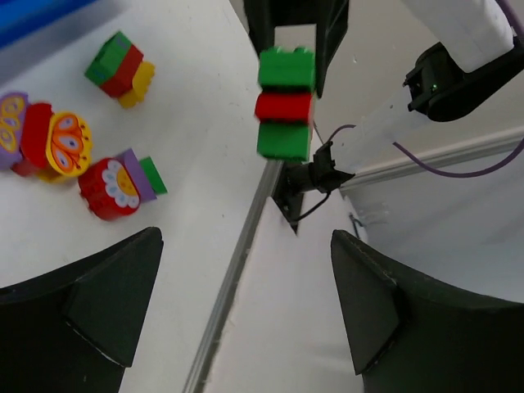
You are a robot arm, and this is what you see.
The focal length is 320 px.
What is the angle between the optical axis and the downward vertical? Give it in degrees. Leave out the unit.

60

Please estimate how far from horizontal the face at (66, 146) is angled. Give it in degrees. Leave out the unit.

1

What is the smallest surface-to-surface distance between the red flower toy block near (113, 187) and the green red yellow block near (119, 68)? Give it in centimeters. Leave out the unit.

7

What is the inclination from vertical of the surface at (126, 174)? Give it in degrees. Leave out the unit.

90

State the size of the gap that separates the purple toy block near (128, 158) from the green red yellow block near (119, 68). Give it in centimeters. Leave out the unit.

7

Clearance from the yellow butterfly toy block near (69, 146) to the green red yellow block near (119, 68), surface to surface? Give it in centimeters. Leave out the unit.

7

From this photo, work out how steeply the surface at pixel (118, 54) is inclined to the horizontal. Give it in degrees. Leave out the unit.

3

